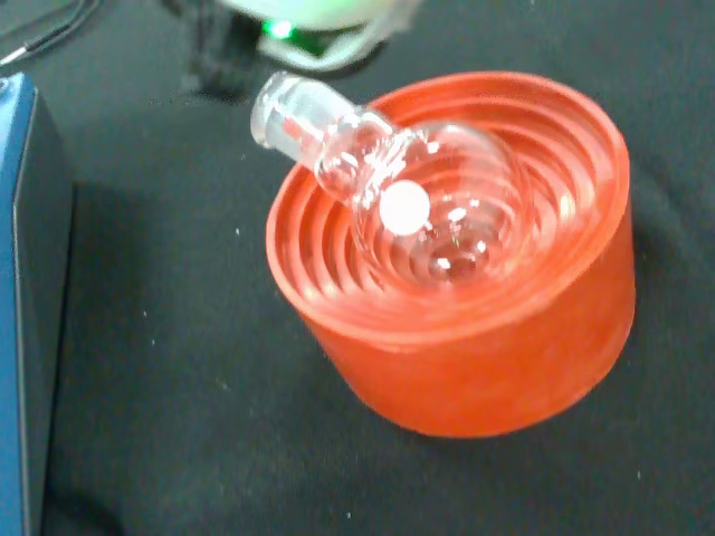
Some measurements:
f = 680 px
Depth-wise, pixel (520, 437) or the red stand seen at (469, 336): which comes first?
That would be the red stand seen at (469, 336).
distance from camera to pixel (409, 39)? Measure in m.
Maybe 0.321m.
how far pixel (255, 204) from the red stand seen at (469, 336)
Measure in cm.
About 15.3cm apart.
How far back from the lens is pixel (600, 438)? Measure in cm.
The camera is 17.5cm from pixel (600, 438).
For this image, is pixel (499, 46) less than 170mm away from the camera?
No
